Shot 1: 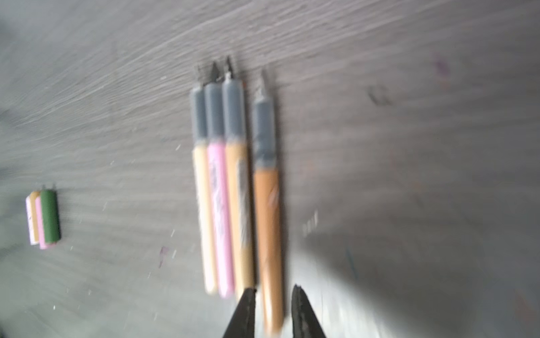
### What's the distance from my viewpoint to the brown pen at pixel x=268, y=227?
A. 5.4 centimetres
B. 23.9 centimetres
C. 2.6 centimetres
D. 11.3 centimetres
D. 11.3 centimetres

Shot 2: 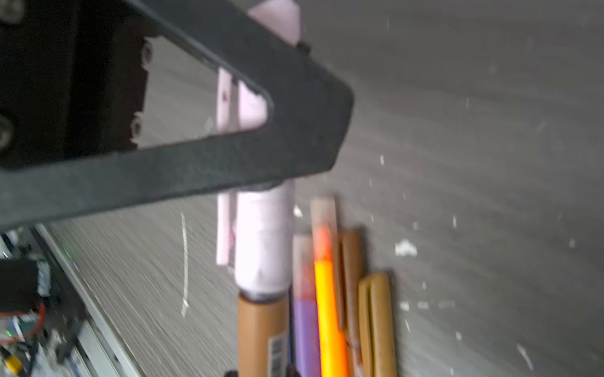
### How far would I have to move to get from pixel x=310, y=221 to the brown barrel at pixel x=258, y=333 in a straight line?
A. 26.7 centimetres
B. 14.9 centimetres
B. 14.9 centimetres

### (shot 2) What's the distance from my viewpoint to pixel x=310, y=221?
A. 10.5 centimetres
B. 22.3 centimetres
B. 22.3 centimetres

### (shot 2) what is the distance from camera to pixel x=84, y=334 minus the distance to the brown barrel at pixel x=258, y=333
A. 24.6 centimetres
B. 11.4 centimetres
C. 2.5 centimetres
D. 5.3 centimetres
A. 24.6 centimetres

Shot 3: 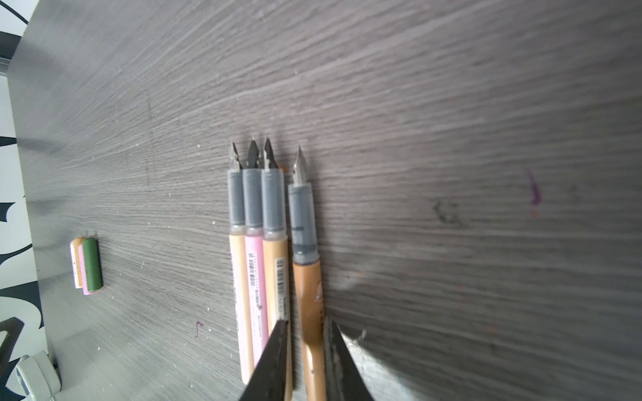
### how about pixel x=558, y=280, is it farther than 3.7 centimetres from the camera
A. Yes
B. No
A. Yes

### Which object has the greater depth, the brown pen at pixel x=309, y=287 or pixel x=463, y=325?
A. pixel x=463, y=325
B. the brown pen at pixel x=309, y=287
B. the brown pen at pixel x=309, y=287

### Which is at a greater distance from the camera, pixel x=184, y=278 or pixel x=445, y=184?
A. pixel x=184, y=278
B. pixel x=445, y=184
A. pixel x=184, y=278

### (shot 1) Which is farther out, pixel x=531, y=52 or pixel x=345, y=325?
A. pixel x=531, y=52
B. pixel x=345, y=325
B. pixel x=345, y=325

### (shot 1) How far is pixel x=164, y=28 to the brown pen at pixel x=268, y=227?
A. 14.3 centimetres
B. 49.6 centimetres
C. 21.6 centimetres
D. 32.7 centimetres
A. 14.3 centimetres

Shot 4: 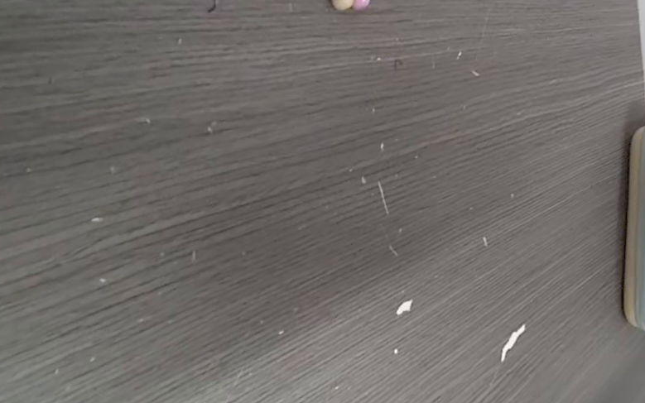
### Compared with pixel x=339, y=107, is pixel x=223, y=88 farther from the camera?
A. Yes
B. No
B. No

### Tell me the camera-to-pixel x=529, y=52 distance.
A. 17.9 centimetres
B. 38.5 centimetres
B. 38.5 centimetres

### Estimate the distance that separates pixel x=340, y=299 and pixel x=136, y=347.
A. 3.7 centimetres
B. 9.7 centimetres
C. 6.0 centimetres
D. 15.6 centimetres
B. 9.7 centimetres

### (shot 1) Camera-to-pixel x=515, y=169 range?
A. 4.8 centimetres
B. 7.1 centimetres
B. 7.1 centimetres

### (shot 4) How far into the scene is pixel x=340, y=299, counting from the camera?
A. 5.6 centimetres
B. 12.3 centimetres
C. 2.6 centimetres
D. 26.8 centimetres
D. 26.8 centimetres

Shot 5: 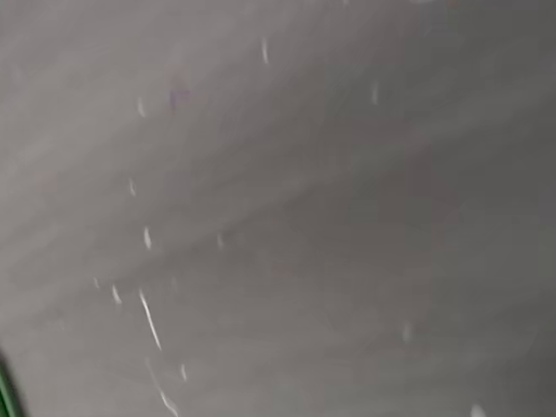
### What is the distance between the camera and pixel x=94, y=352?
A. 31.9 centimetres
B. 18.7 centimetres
B. 18.7 centimetres

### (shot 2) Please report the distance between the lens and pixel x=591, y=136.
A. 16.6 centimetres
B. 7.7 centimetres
A. 16.6 centimetres

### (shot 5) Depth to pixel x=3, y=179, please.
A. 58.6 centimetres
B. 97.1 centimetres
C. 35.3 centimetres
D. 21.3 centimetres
D. 21.3 centimetres

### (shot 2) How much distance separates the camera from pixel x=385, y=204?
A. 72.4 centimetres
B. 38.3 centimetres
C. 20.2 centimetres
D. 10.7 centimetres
C. 20.2 centimetres

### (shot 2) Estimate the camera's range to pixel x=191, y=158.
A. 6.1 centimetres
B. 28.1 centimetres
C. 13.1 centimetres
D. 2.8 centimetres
A. 6.1 centimetres

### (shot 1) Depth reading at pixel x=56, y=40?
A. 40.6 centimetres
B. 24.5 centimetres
B. 24.5 centimetres

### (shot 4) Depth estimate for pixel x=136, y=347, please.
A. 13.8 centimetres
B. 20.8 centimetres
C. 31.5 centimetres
B. 20.8 centimetres

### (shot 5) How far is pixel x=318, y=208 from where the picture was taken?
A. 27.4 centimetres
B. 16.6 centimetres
B. 16.6 centimetres

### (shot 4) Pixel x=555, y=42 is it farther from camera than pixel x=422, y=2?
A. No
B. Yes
B. Yes

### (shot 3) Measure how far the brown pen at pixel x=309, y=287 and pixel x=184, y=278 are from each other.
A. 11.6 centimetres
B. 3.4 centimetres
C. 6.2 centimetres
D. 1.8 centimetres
A. 11.6 centimetres

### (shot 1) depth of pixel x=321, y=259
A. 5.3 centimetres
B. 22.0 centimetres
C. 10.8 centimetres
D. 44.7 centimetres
C. 10.8 centimetres

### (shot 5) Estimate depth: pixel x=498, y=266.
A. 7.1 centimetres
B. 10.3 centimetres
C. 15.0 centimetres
C. 15.0 centimetres

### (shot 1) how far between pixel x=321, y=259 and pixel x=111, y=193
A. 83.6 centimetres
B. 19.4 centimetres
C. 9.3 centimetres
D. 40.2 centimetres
B. 19.4 centimetres

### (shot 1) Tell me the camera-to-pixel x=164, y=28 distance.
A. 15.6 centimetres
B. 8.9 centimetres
A. 15.6 centimetres

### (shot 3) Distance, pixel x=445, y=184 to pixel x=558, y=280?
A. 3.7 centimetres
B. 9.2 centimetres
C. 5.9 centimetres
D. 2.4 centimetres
A. 3.7 centimetres

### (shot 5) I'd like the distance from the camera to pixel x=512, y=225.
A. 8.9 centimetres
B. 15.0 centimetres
B. 15.0 centimetres

